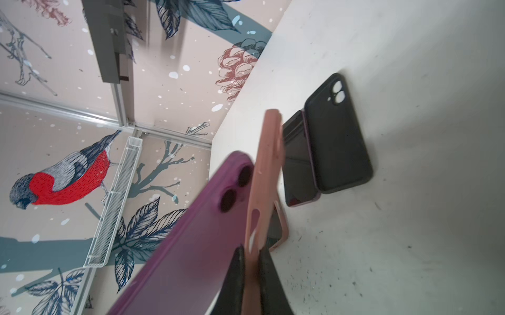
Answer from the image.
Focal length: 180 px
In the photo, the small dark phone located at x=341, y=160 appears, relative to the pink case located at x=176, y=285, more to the right.
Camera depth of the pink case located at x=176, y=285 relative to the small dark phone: closer.
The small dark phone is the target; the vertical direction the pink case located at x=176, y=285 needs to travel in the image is up.
